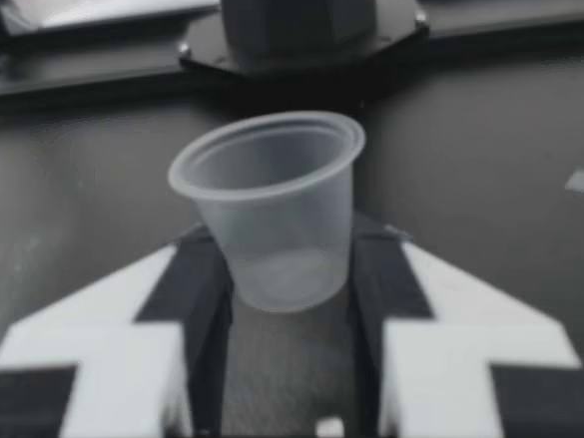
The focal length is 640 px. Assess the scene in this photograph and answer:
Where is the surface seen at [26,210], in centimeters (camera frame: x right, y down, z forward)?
(-16.0, -0.5, 38.2)

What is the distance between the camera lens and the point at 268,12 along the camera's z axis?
453 mm

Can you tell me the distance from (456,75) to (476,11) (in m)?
0.13

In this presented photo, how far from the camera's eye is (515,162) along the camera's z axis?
0.36m

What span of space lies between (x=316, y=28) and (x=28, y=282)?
264 millimetres

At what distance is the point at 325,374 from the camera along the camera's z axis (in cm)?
24.2

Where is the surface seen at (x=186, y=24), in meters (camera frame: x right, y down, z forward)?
(-0.106, -0.196, 0.644)

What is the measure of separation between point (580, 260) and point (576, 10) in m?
0.34

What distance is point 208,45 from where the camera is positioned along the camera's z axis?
0.52 m

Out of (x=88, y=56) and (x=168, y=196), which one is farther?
(x=88, y=56)

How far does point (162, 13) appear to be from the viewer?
655 millimetres

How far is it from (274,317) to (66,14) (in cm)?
56.6

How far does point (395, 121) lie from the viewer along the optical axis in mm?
422

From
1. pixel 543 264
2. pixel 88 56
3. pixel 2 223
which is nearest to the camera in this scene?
pixel 543 264

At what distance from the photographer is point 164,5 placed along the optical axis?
688mm

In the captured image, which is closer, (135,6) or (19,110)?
(19,110)

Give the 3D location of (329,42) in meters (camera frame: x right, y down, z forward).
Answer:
(0.027, -0.127, 0.462)

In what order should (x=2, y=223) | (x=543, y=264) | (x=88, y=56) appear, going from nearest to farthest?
(x=543, y=264) → (x=2, y=223) → (x=88, y=56)

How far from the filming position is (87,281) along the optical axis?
0.31 m

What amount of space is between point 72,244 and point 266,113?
176mm

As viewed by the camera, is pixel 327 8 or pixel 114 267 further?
pixel 327 8

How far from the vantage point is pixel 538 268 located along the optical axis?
281mm

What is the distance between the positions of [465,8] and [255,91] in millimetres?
232
